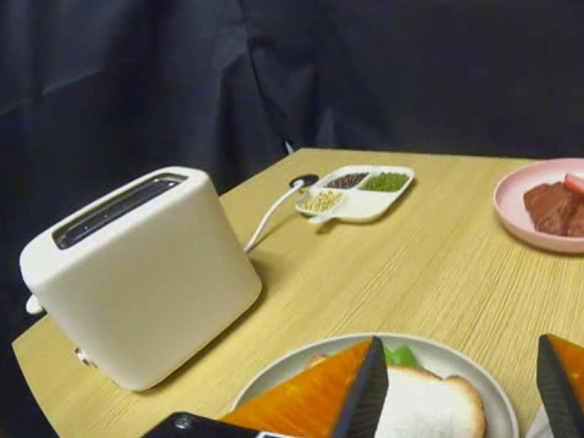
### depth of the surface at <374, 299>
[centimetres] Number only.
39.8

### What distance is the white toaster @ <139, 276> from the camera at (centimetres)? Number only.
33.3

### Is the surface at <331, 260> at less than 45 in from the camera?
Yes

